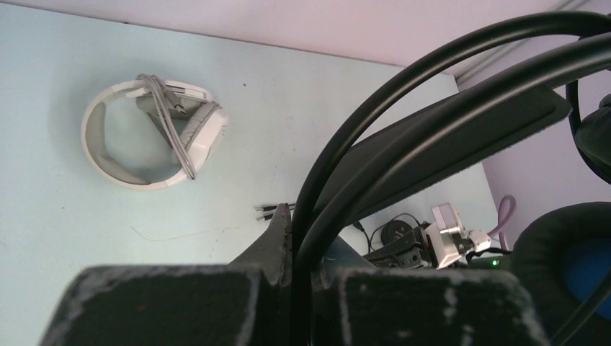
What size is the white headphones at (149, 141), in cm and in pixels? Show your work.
Real size: about 16.9 cm
Edge pixels: (136, 189), (166, 80)
Apparent size = sqrt((166 - 136)^2 + (189 - 80)^2) = 113 px
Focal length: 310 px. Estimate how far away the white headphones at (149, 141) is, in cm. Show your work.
Depth = focal length * real size / apparent size = 310 * 16.9 / 113 = 46.4 cm
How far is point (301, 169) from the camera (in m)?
0.629
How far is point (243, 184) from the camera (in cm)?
56.8
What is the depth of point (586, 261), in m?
0.159
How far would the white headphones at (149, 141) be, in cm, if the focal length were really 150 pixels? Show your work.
Depth = focal length * real size / apparent size = 150 * 16.9 / 113 = 22.4 cm
